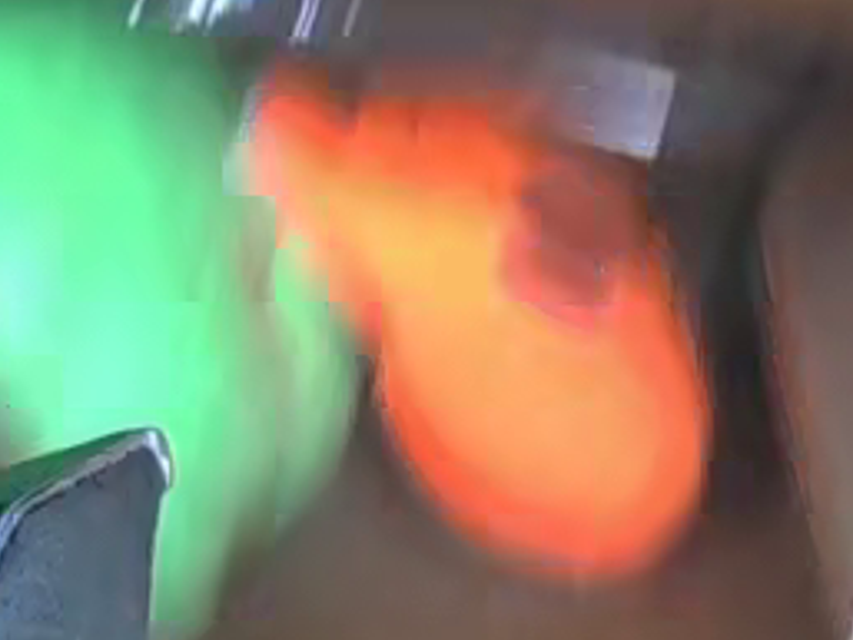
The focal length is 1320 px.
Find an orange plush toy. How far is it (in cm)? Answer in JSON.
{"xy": [492, 256], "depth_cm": 21.2}
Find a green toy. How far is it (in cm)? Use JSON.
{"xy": [34, 237], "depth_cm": 17.8}
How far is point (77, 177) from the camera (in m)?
0.183
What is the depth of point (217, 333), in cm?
18.8
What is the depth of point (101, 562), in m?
0.093
